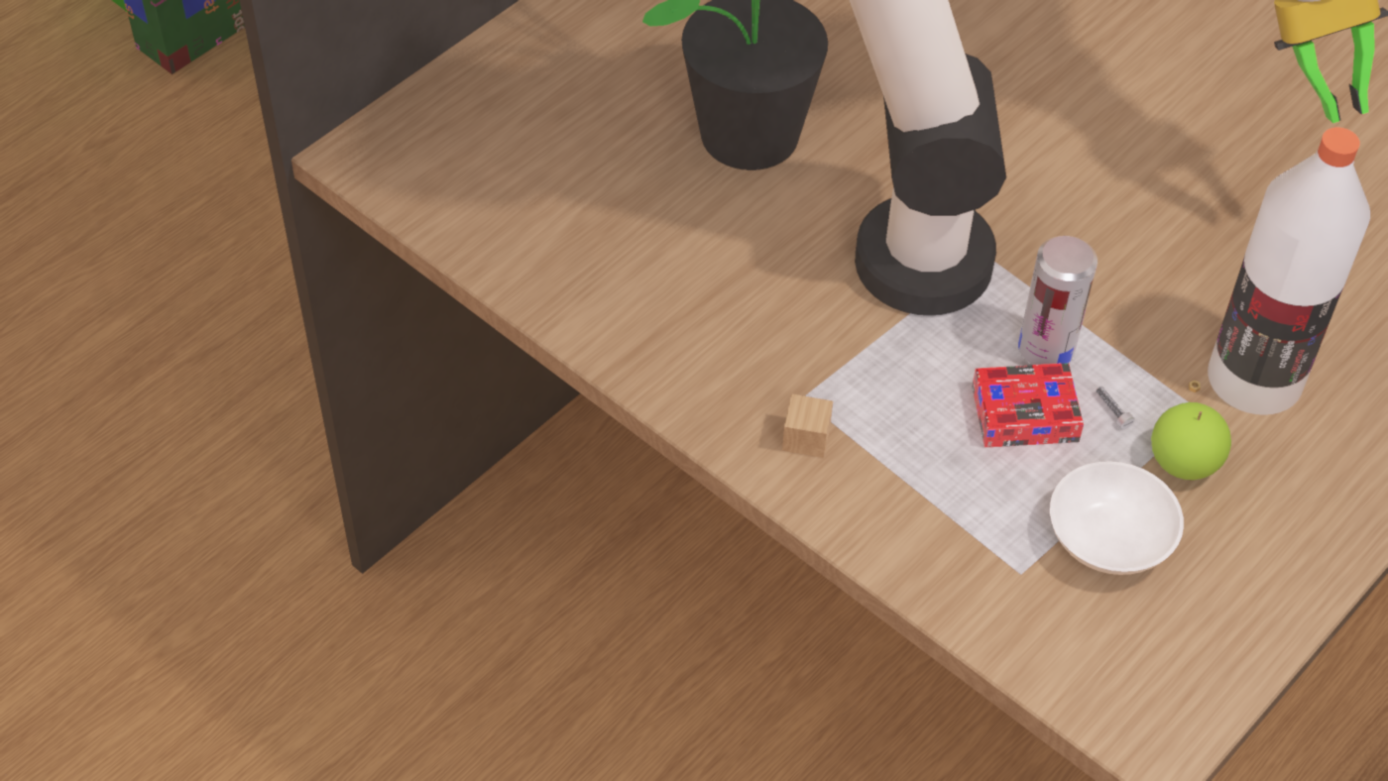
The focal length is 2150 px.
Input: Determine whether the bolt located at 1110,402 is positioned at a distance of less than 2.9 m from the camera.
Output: Yep.
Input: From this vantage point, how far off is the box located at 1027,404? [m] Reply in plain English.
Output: The estimated depth of the box located at 1027,404 from the camera is 1.93 m.
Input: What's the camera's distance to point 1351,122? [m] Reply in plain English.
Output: The distance from the camera to point 1351,122 is 2.20 m.
